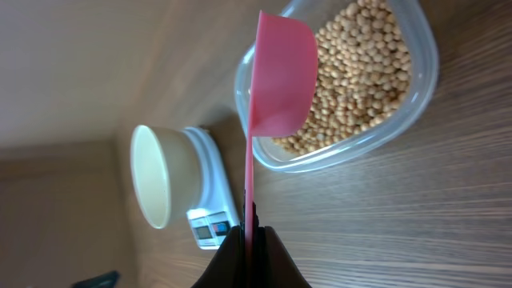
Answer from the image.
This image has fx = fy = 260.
To line the gripper up with the white kitchen scale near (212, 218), it needs to move 0.071 meters to the left.
The distance separating the bowl near (312, 163) from the fingertips is 0.112 meters.
The approach-axis offset between the TCP and the white kitchen scale is 0.274 meters.
